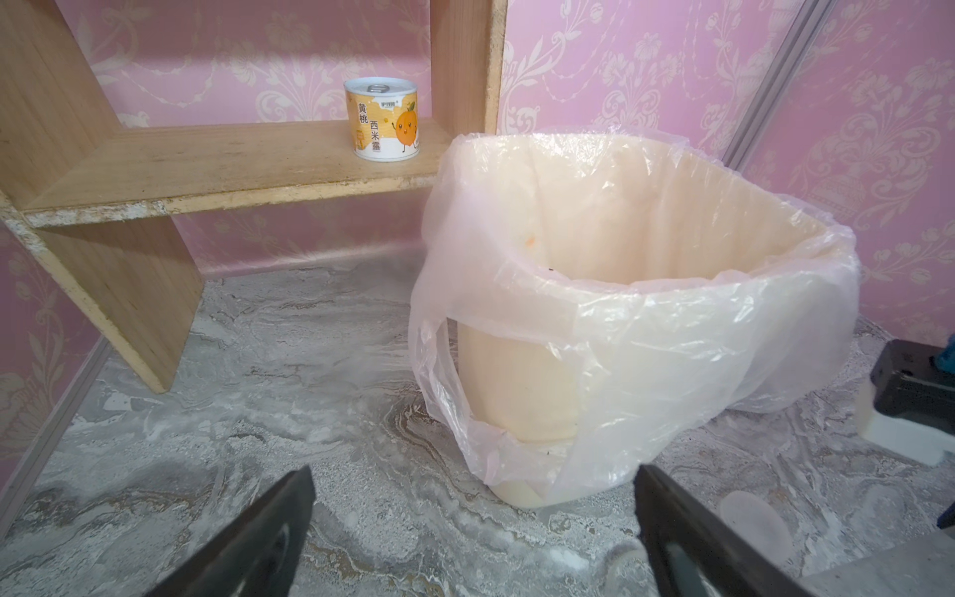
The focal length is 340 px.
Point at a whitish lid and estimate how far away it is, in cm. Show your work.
Position in the image: (369, 85)
Edges: (344, 86), (417, 86)
Size in the image = 417 - 344 = 73 px
Real size ≈ 7.1 cm
Distance = focal length * real size / size in the image = 340 * 7.1 / 73 = 33.1 cm
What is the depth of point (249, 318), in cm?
47.6
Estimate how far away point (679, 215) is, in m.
0.288
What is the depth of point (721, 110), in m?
0.698
